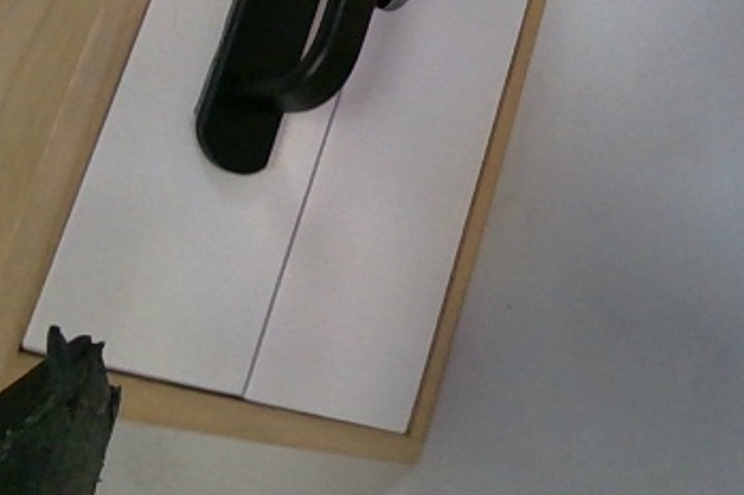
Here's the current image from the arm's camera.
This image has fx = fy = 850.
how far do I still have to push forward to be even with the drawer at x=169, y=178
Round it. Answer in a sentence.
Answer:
That'd be 13 cm.
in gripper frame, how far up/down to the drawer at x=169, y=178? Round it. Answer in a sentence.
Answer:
Move the gripper 4 cm down.
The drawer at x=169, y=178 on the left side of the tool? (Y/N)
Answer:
Y
